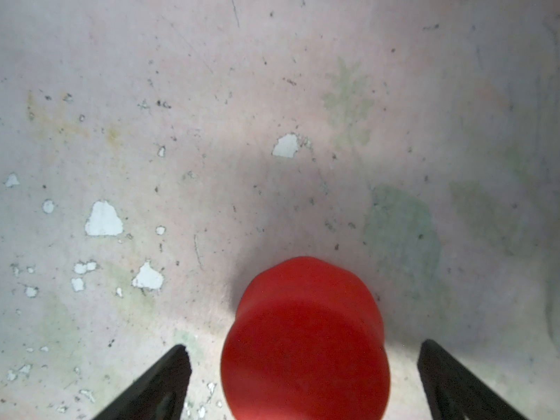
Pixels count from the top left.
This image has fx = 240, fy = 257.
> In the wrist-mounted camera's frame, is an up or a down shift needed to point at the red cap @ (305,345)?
It's up.
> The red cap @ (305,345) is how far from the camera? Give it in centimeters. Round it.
The red cap @ (305,345) sits about 8 cm away.
